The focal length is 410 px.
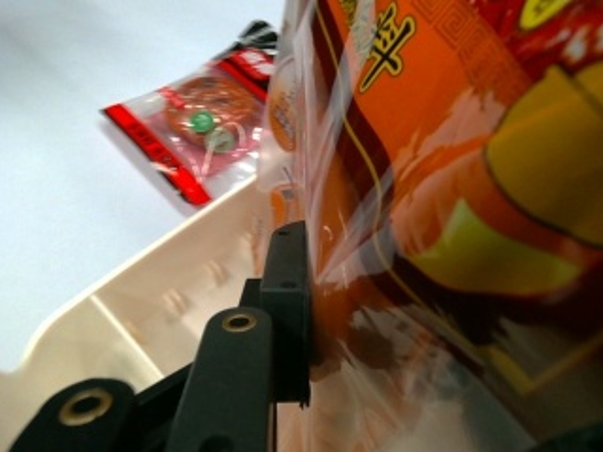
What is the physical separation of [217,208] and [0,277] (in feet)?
0.44

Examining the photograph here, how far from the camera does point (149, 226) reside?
0.25 meters

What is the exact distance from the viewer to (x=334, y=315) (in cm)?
7.7

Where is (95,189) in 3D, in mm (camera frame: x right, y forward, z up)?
(-132, 265, 23)

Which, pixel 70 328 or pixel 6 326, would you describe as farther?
pixel 6 326

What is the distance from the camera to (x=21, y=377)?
0.15 metres

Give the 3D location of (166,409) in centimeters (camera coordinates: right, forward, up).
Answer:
(-2.2, 6.8, -3.0)

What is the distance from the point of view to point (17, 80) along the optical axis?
0.32 meters

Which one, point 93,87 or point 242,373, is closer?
point 242,373

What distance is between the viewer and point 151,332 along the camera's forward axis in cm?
20.3

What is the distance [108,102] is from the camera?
31.0 centimetres

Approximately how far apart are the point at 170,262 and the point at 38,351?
2.38 inches

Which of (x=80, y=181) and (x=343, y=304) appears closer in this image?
(x=343, y=304)

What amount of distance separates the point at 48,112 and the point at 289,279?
0.30 meters

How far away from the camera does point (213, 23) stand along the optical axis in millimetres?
373

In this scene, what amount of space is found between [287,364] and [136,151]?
0.24 m

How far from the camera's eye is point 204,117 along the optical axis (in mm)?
274
